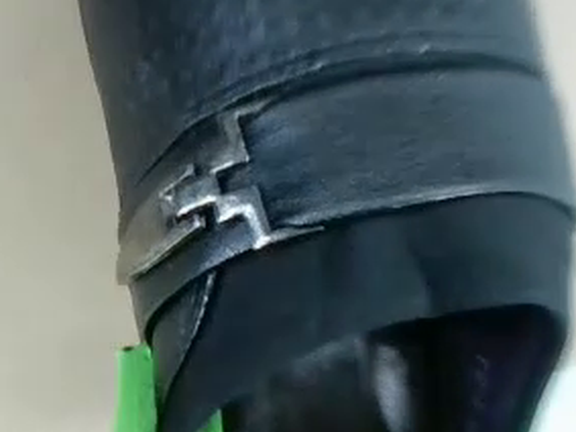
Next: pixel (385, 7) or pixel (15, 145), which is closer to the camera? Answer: pixel (385, 7)
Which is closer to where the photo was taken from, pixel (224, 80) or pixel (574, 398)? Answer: pixel (224, 80)
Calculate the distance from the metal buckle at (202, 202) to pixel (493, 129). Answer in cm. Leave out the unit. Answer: 5
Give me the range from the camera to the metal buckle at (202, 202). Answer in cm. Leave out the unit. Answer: 11
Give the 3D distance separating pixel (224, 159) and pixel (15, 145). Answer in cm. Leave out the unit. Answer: 11
